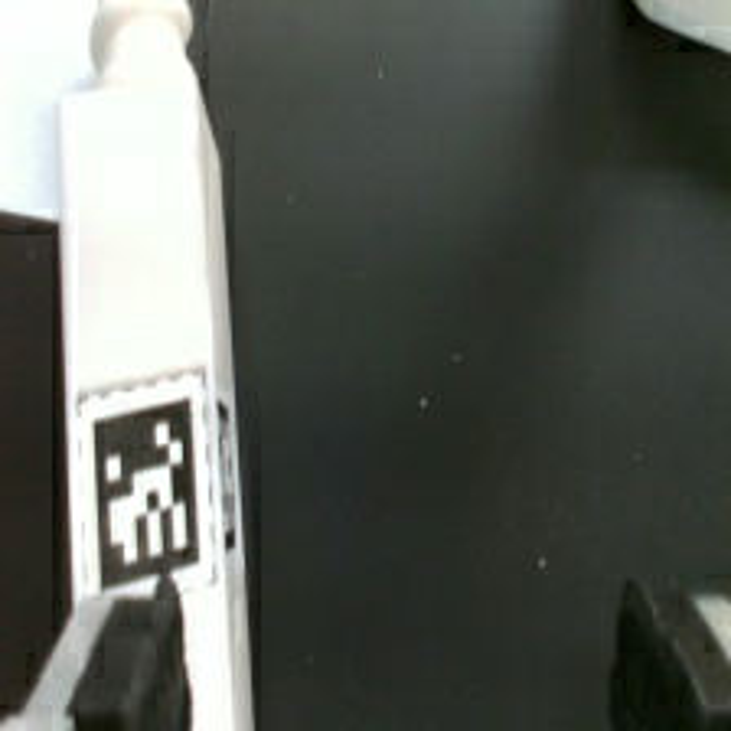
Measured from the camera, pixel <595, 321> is 15.3 centimetres away.
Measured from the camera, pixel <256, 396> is 14.2 centimetres away.
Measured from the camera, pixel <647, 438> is 15.2 centimetres away.
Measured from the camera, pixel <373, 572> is 14.1 centimetres away.
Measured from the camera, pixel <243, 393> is 14.1 centimetres away.
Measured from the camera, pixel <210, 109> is 14.7 centimetres away.
